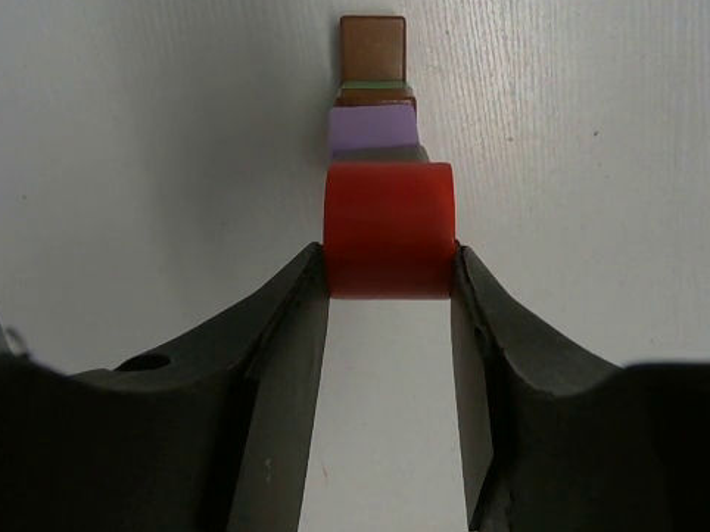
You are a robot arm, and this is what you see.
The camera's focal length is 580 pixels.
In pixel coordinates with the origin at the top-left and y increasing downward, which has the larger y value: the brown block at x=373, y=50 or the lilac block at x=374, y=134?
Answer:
the lilac block
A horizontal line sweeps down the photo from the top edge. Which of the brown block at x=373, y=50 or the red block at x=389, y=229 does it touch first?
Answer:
the brown block
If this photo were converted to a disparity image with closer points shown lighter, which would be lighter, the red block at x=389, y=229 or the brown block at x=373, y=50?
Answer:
the red block
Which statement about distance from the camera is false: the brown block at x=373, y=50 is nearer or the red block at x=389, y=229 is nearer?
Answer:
the brown block is nearer
